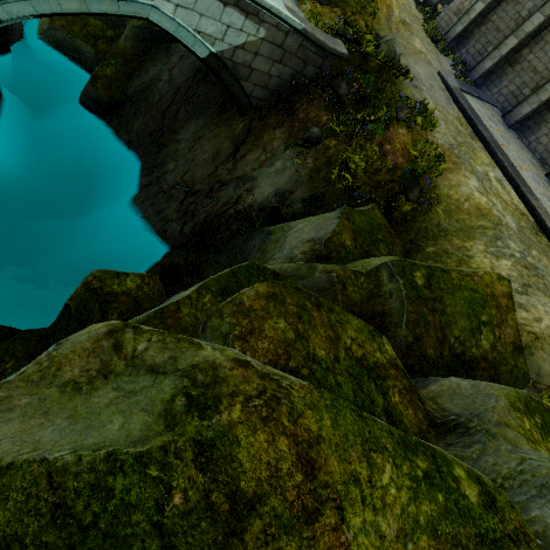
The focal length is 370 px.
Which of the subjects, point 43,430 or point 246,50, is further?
point 246,50

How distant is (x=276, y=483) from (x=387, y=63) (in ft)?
43.0

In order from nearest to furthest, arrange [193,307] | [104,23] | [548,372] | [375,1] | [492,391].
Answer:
[492,391] < [193,307] < [548,372] < [375,1] < [104,23]

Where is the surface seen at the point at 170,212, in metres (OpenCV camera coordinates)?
(-3.98, -2.42, 13.96)

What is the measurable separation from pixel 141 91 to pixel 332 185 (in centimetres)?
931

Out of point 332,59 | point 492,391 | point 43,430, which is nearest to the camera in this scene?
point 43,430

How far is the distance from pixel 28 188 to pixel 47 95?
5.58 metres

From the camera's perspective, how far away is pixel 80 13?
8.92 metres

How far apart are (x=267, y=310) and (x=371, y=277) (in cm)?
320

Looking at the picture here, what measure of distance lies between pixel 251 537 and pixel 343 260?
6.58 metres

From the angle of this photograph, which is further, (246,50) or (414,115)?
(414,115)

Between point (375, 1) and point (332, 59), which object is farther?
point (375, 1)

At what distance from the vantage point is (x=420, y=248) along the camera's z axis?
10627mm

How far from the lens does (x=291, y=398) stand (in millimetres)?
3098

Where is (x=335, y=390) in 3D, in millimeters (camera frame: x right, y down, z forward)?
(722, 1364, 4678)

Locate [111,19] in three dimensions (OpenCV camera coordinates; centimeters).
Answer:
(-742, -1163, 1587)

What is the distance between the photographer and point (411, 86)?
41.8ft

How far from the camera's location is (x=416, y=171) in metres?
11.2

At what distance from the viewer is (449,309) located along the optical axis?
7.14 metres

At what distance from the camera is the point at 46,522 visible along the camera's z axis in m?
2.20

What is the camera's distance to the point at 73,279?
14029 mm

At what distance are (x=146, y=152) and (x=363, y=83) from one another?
9092 mm

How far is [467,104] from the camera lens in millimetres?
14476
